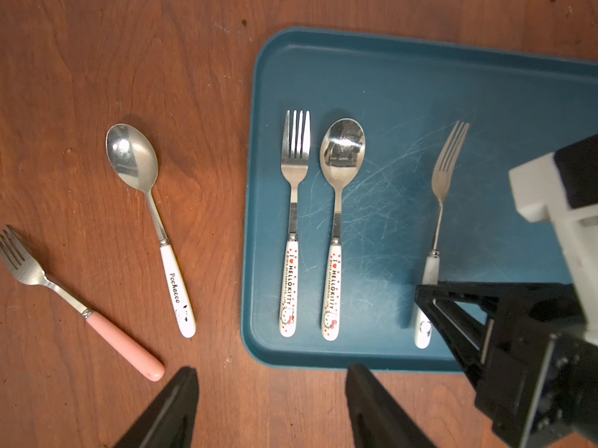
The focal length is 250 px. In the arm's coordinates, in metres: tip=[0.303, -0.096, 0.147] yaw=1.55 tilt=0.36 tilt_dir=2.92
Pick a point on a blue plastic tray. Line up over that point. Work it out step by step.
Blue plastic tray: pixel (533, 103)
Spot straight below the gripper: (265, 268)
Error right in the image: about 0.238 m
Error up in the image: about 0.136 m
Image right, in the arm's axes = (cos(yaw), sin(yaw)) = (cos(1.55), sin(1.55)) = (0.021, 1.000)
Image up, in the arm's axes = (-sin(yaw), cos(yaw)) = (-1.000, 0.021)
Move = error right * image right + error up * image up = 0.238 * (0.021, 1.000) + 0.136 * (-1.000, 0.021) = (-0.131, 0.241) m
Target = tip + move = (0.303, -0.096) + (-0.131, 0.241) = (0.172, 0.145) m
Length of the move = sqrt((-0.131)^2 + 0.241^2) = 0.274 m
Lined up already (within 0.02 m)? 0.274 >= 0.02, so no
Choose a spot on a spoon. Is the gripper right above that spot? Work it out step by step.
Spoon: pixel (131, 154)
Spot straight below the gripper: (265, 268)
Error right in the image: about -0.102 m
Error up in the image: about 0.090 m
Image right, in the arm's axes = (cos(yaw), sin(yaw)) = (cos(1.55), sin(1.55)) = (0.021, 1.000)
Image up, in the arm's axes = (-sin(yaw), cos(yaw)) = (-1.000, 0.021)
Move = error right * image right + error up * image up = -0.102 * (0.021, 1.000) + 0.090 * (-1.000, 0.021) = (-0.092, -0.100) m
Target = tip + move = (0.303, -0.096) + (-0.092, -0.100) = (0.211, -0.196) m
Length of the move = sqrt((-0.092)^2 + (-0.100)^2) = 0.136 m
Lined up (within 0.02 m)? 0.136 >= 0.02, so no
